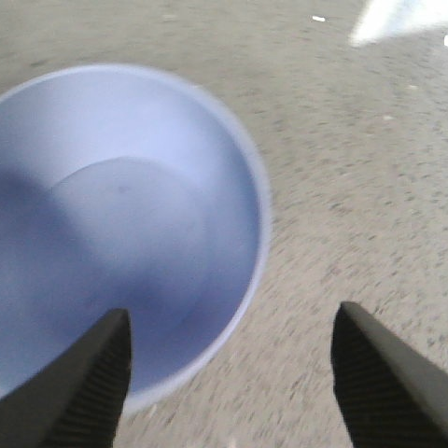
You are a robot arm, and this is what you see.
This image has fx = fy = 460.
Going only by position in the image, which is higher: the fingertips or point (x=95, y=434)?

The fingertips

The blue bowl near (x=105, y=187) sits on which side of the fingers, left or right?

Left

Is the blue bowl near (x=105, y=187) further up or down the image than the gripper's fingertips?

Up

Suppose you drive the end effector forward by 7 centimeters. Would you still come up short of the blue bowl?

Yes

